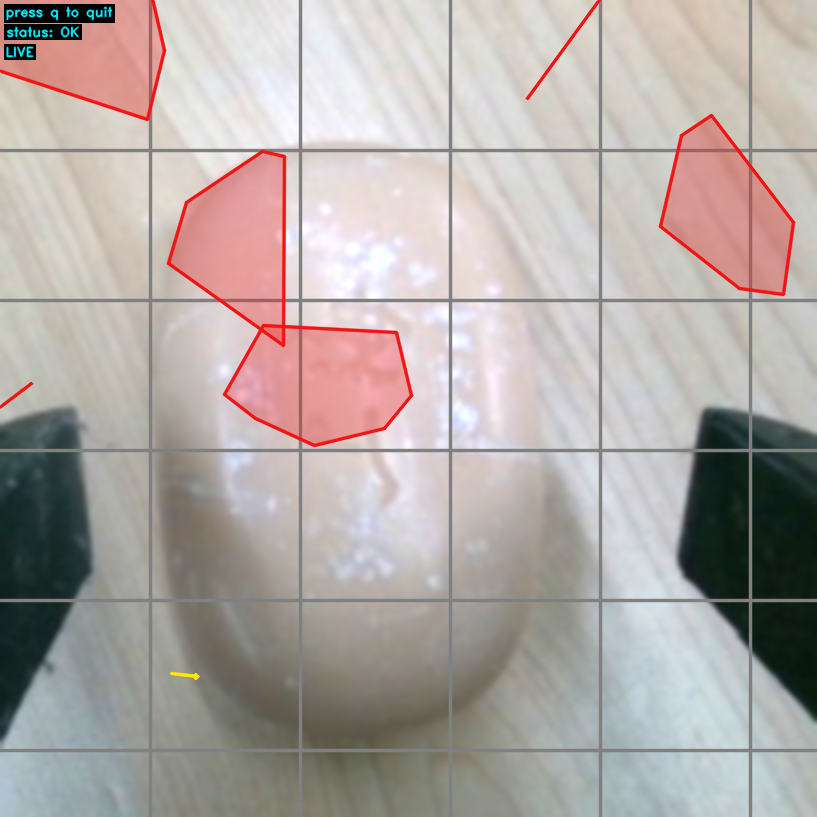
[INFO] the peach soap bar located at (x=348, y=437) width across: 2.2 inches
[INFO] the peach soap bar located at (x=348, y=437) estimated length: 3.4 inches
